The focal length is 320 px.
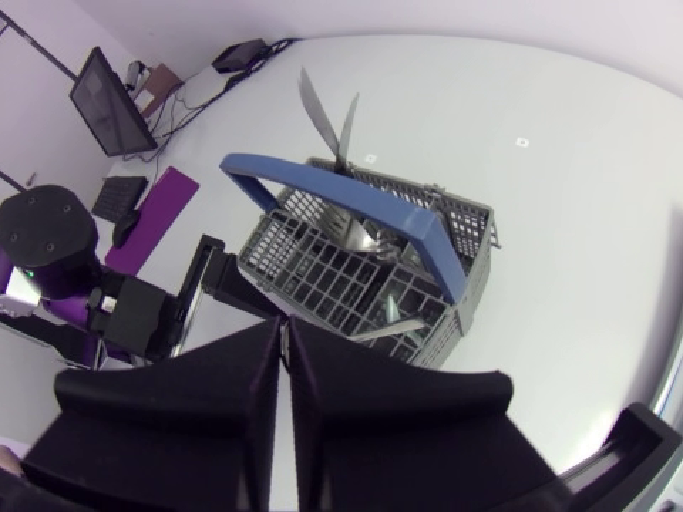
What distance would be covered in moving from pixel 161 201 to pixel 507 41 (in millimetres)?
899

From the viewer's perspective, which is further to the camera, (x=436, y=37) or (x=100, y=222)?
(x=100, y=222)

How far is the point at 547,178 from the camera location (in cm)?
34.3

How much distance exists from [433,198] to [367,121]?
0.315 metres

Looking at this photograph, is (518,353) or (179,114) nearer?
(518,353)

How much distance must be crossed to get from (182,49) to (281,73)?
3.442 ft

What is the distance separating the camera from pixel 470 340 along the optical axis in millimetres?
312

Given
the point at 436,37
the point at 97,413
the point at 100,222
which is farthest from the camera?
the point at 100,222

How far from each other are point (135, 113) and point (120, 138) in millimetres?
252

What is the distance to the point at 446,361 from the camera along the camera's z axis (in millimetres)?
313

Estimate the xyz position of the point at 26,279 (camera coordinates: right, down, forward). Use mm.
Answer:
(-205, 20, 137)

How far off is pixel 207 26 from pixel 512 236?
4.477 feet

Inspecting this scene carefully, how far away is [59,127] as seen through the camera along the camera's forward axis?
161.0cm

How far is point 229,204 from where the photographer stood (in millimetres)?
595

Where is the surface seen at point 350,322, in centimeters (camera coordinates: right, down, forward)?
(0.8, 5.2, 25.4)

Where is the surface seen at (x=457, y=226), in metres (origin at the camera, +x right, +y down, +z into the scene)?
(0.107, -0.025, 0.284)

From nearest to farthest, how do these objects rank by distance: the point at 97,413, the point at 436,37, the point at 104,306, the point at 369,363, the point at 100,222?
the point at 97,413 < the point at 369,363 < the point at 104,306 < the point at 436,37 < the point at 100,222

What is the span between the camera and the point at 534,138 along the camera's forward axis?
0.371 metres

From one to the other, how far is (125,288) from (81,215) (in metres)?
0.055

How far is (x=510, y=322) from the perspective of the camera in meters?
0.301

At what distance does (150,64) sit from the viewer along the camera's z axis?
5.972 ft

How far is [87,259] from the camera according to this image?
0.493ft

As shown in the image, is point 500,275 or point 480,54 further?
point 480,54
